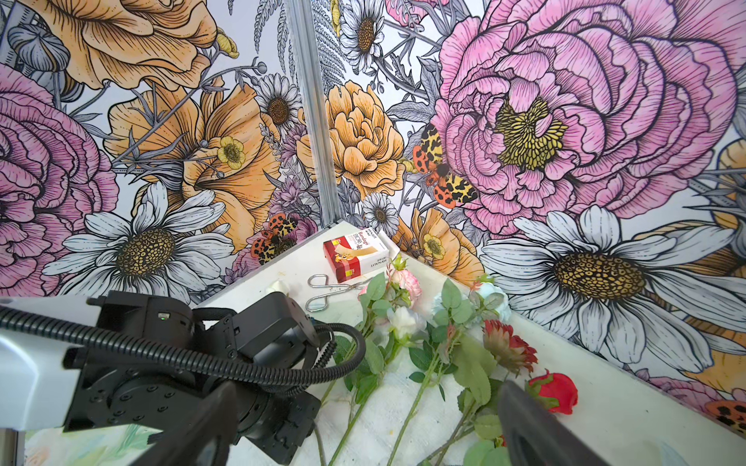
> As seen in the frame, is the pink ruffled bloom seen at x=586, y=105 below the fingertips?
no
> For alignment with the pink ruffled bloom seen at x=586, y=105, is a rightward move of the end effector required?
yes
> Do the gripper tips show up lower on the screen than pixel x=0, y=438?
no
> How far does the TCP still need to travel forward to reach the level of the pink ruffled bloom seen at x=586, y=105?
29.7 centimetres
